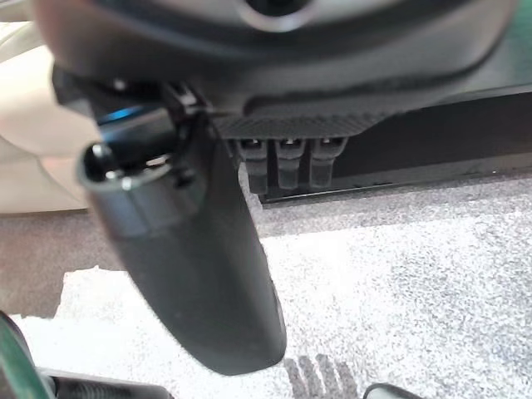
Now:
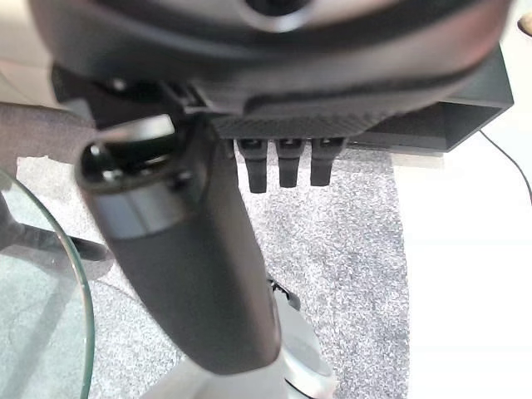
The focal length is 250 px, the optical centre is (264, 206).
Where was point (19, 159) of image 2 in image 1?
[66, 274]
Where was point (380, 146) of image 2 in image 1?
[528, 170]
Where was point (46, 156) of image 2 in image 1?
[96, 266]
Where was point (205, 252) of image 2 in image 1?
on the gripper
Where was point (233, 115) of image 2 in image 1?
on the gripper
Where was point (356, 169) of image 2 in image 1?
[510, 207]
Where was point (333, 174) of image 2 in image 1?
[478, 220]
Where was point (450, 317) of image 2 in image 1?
out of view
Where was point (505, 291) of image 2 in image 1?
out of view
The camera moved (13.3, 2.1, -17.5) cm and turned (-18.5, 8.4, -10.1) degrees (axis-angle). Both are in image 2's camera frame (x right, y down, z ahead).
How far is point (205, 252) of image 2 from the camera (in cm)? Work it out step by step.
Match in image 1: it moves with the camera, so can't triangulate
Estimated depth ≈ 6.4 cm
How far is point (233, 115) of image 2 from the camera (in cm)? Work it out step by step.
Match in image 1: it moves with the camera, so can't triangulate
Estimated depth ≈ 6.4 cm
